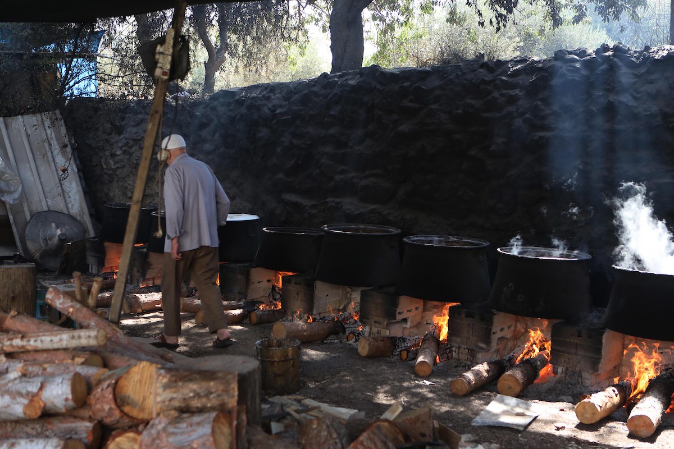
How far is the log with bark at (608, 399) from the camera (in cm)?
387.1
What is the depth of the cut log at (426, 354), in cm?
494.1
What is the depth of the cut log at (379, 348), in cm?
526.6
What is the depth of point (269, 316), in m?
6.398
